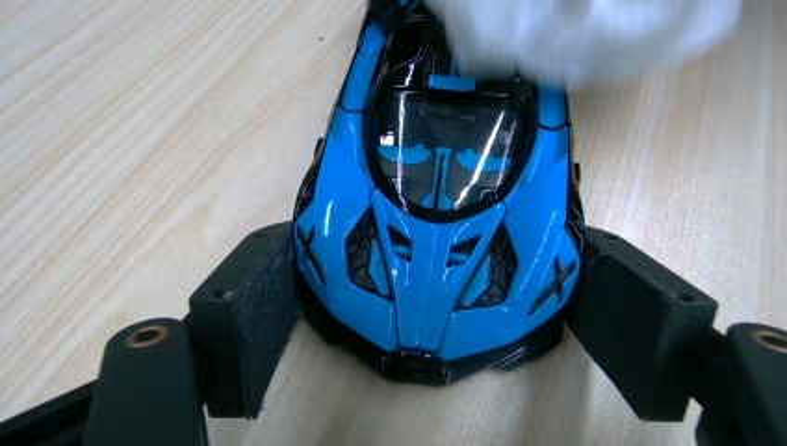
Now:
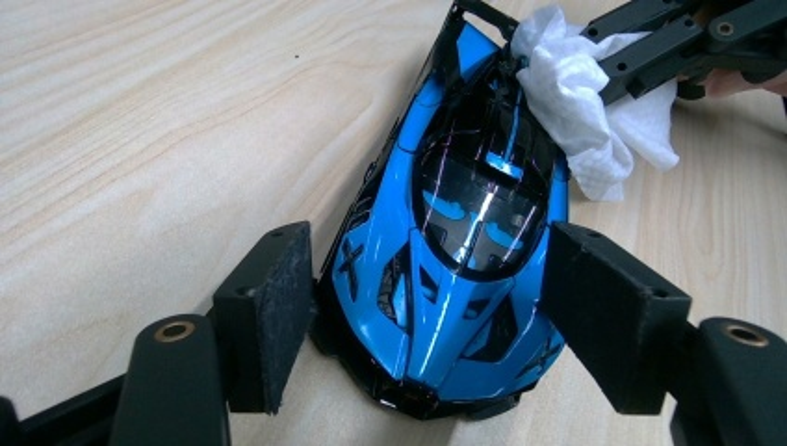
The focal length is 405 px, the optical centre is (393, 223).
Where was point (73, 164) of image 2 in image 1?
[148, 195]
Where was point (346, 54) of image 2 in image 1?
hidden
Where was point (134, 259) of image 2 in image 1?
[206, 265]
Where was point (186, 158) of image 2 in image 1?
[235, 165]
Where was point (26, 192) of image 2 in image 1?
[119, 227]
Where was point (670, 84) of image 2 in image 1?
out of view
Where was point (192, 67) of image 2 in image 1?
[228, 81]
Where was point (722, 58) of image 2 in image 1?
out of view
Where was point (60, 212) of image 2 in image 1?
[144, 238]
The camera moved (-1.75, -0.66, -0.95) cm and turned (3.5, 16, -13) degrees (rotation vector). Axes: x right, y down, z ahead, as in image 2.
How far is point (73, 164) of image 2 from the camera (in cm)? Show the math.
Same point in image 1: (148, 195)
Lens distortion: small
With the camera's turn undone = (148, 195) rotated by (-3.5, -16, 13) degrees = (-25, 133)
Shift in x = -25 - 73 = -98 px
Pixels from centre = -25 - 393 = -418 px
Depth = (focal length * move right - pixels from centre * move ahead) / shift = (405 * (-1.75) - (-418) * (-0.95)) / (-98) = (-708.75 - 397.1) / (-98) = -1105.85 / (-98) = 11.3 cm
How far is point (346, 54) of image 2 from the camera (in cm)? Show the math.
Same point in image 1: hidden, so can't triangulate
Estimated depth ≈ 17.5 cm
